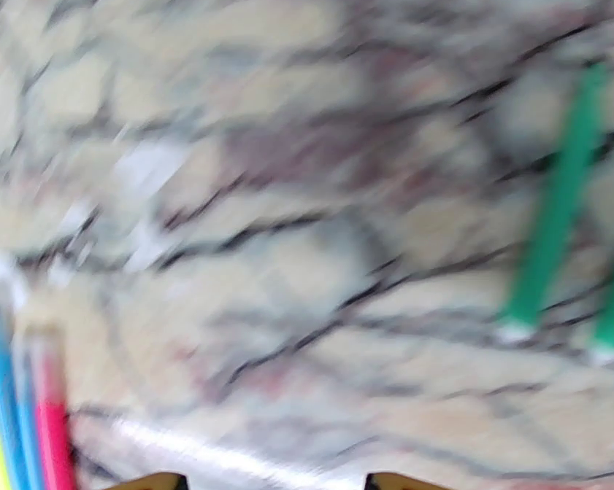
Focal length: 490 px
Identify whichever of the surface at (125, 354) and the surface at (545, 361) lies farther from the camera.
surface at (125, 354)
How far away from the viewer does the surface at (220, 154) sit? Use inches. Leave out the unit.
8.2
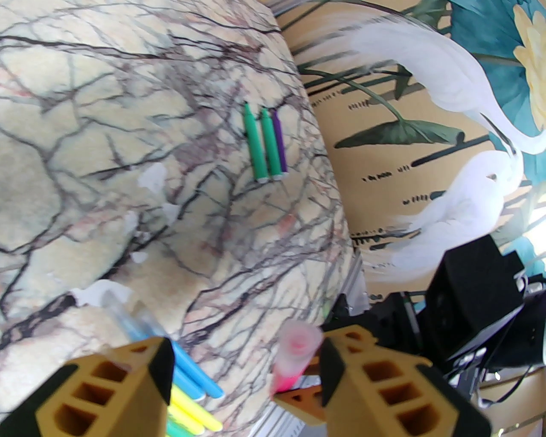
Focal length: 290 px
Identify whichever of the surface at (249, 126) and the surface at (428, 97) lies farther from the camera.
surface at (428, 97)
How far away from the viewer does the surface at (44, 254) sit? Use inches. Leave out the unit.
6.2
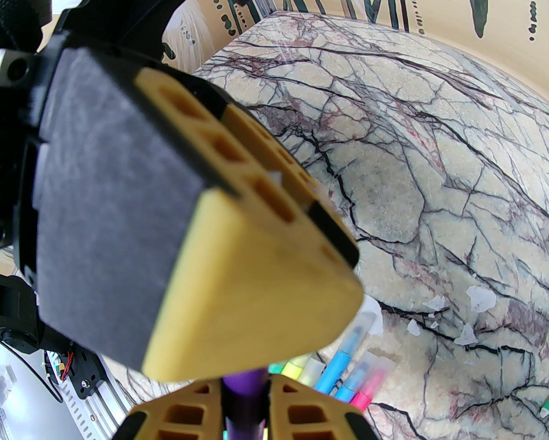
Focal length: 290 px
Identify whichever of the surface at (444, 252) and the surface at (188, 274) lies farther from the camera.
surface at (444, 252)
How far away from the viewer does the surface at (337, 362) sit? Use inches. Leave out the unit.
8.1
